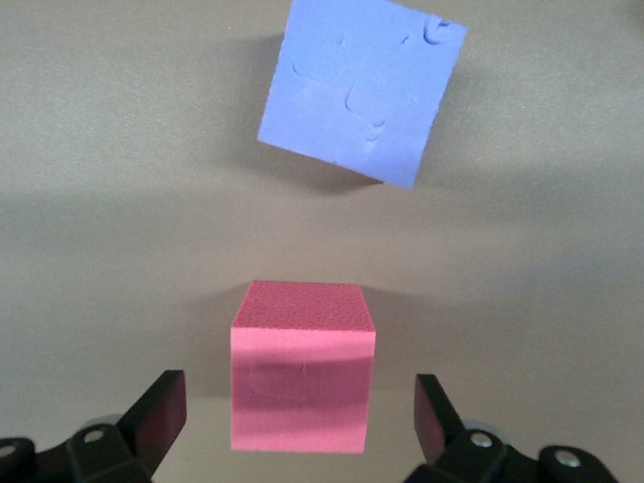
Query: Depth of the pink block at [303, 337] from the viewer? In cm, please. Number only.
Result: 15.7
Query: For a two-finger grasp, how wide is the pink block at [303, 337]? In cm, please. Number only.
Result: 5.7
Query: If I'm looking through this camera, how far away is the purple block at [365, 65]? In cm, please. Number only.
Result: 13.7
